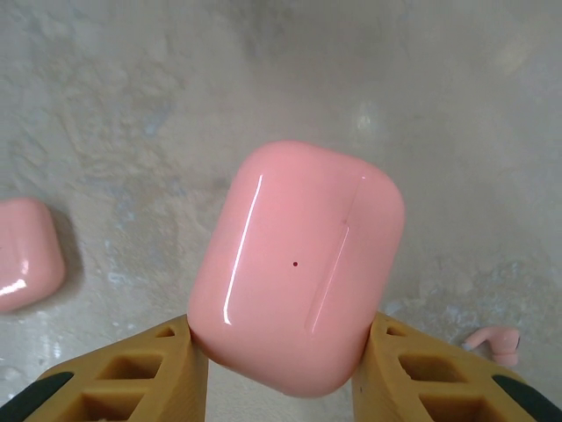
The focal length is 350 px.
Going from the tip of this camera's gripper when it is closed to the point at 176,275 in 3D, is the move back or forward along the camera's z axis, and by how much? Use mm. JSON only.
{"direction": "forward", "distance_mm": 109}

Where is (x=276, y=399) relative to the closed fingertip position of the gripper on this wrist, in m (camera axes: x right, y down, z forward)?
(-0.002, 0.069, 0.091)

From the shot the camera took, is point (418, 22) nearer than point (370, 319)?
No

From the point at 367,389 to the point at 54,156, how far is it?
234 mm

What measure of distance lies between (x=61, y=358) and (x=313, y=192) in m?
0.179

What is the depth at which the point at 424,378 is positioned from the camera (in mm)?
73

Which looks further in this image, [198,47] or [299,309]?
[198,47]

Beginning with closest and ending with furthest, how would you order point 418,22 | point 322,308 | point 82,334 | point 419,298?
point 322,308, point 82,334, point 419,298, point 418,22

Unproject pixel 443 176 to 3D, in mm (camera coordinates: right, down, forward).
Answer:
(120, -24, 252)

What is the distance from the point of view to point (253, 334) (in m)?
0.076

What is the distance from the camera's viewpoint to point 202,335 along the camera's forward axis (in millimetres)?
80

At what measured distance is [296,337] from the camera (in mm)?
75

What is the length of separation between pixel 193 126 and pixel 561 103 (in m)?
0.308

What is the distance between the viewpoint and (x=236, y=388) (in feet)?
0.606

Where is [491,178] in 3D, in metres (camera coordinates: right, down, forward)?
(0.158, -0.023, 0.256)

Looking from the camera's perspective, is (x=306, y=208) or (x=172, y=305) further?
(x=172, y=305)

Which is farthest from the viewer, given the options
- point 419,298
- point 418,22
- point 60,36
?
point 418,22

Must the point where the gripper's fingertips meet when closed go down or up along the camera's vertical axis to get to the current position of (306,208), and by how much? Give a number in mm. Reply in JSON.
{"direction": "up", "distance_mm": 34}

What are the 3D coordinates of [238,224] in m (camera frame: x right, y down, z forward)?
(-0.009, 0.004, 0.081)

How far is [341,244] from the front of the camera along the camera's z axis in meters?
0.077

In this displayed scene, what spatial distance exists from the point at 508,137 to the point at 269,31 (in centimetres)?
21.2

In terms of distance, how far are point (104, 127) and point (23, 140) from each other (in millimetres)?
51

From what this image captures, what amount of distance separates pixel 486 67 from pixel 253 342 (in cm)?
33.1

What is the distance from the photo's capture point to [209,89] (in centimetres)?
25.7

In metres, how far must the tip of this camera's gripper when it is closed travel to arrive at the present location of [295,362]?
0.019

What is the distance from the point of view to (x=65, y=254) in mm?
200

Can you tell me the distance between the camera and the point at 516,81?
0.979 ft
